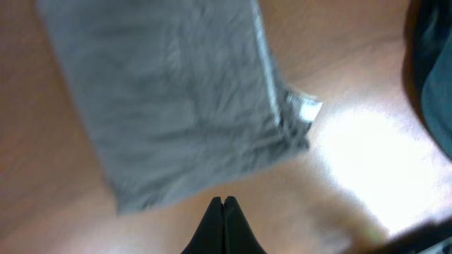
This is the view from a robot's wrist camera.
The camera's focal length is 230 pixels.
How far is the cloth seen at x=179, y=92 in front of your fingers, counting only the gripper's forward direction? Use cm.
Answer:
21.7
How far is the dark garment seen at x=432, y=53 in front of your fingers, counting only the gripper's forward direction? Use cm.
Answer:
26.0
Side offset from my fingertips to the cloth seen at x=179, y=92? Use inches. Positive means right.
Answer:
-2.4
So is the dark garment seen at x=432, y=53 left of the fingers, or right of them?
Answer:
right
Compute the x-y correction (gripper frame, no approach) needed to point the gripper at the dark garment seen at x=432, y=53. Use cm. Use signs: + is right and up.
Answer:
[28.8, 2.5]
